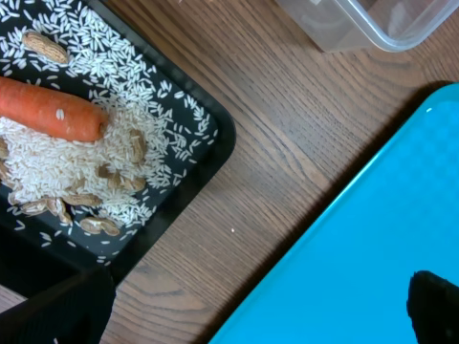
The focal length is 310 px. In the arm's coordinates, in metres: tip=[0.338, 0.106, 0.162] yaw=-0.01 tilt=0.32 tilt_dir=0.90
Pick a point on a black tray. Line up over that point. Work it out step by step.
Black tray: at (0, 251)
Going straight down, the gripper lands at: (220, 171)
Error right in the image ≈ -0.161 m
Error up in the image ≈ -0.051 m
Image right, in the arm's axes = (cos(yaw), sin(yaw)) = (cos(-0.01), sin(-0.01)) = (1.000, -0.010)
Image up, in the arm's axes = (-sin(yaw), cos(yaw)) = (0.010, 1.000)
Move = error right * image right + error up * image up = -0.161 * (1.000, -0.010) + (-0.051) * (0.010, 1.000) = (-0.162, -0.049) m
Goal = tip + move = (0.338, 0.106) + (-0.162, -0.049) = (0.176, 0.057) m
Length of the move = sqrt((-0.162)^2 + (-0.049)^2) = 0.169 m
Lined up before the move (within 0.02 m)? 0.169 >= 0.02, so no
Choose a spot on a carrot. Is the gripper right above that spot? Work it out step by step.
Carrot: at (34, 105)
Going straight down, the gripper lands at: (220, 171)
Error right in the image ≈ -0.119 m
Error up in the image ≈ 0.053 m
Image right, in the arm's axes = (cos(yaw), sin(yaw)) = (cos(-0.01), sin(-0.01)) = (1.000, -0.010)
Image up, in the arm's axes = (-sin(yaw), cos(yaw)) = (0.010, 1.000)
Move = error right * image right + error up * image up = -0.119 * (1.000, -0.010) + 0.053 * (0.010, 1.000) = (-0.118, 0.054) m
Goal = tip + move = (0.338, 0.106) + (-0.118, 0.054) = (0.220, 0.160) m
Length of the move = sqrt((-0.118)^2 + 0.054^2) = 0.130 m
Lined up (within 0.02 m)? 0.130 >= 0.02, so no
